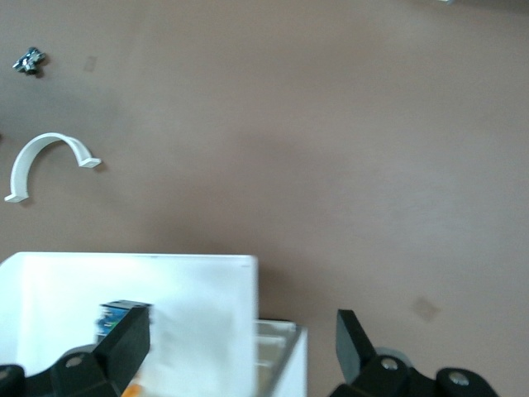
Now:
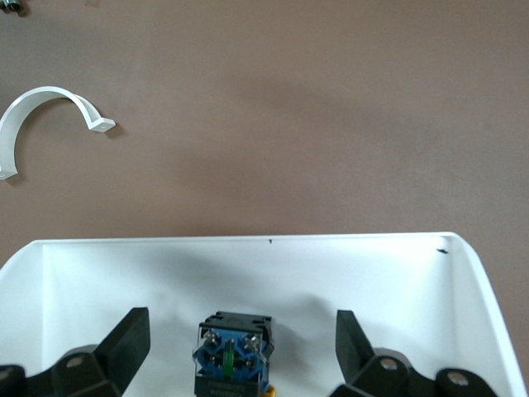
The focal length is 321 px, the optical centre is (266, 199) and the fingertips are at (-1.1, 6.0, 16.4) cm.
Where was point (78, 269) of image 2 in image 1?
[55, 276]
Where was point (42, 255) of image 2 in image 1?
[23, 264]
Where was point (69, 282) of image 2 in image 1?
[46, 287]
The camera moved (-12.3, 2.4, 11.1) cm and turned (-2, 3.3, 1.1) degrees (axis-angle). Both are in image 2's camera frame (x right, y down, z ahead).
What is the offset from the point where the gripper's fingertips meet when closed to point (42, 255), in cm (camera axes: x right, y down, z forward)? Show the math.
In image 1: (23, 264)
Lens distortion: too large to triangulate
Depth by eye: about 21.0 cm
Right of the camera: about -14.9 cm
Down from the camera: about 3.7 cm
Offset = (right, down, depth) - fingertips = (-14.9, 3.7, 21.0) - (-1.1, 6.0, 16.4) = (-13.8, -2.3, 4.6) cm
Between the fingers? no
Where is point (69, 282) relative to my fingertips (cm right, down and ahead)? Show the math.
In image 1: (46, 287)
Lens distortion: too large to triangulate
Depth by eye: about 21.1 cm
Right of the camera: about -13.1 cm
Down from the camera: about 5.5 cm
Offset = (right, down, depth) - fingertips = (-13.1, 5.5, 21.1) - (-1.1, 6.0, 16.4) = (-12.0, -0.5, 4.7) cm
Between the fingers? no
